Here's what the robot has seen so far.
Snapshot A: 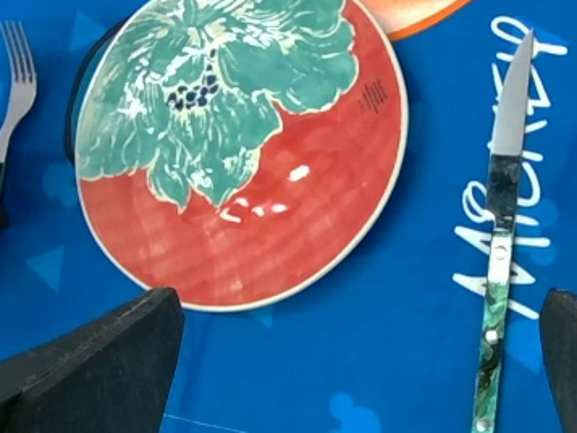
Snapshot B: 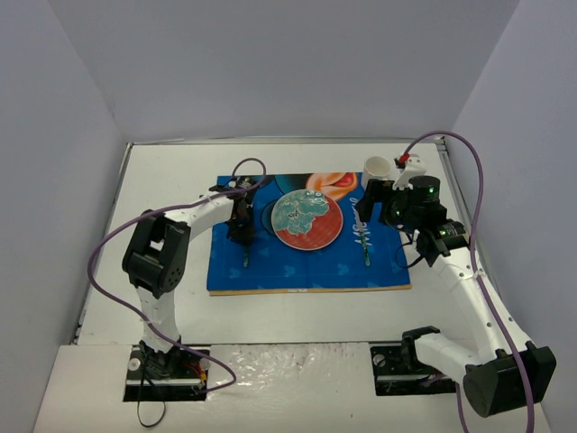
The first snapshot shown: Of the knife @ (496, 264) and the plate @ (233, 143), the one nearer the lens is the knife.
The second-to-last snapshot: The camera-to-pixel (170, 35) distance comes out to 424 mm.
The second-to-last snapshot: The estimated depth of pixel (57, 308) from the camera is 439 mm.
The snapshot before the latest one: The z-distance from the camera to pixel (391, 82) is 357 mm.
